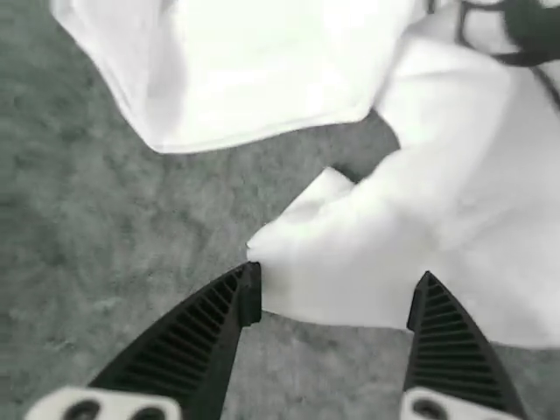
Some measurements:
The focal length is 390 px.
Q1. distance from the white shirt at (420, 200) to the spot at (421, 395)?
A1. My estimate is 8.1 centimeters.

Q2. What's the camera depth reading for the spot at (269, 339)?
A2. Roughly 15.7 centimeters from the viewpoint.

Q3. Give the depth of the white shirt at (420, 200) relative to the camera.
A3. Looks like 14.2 centimeters.

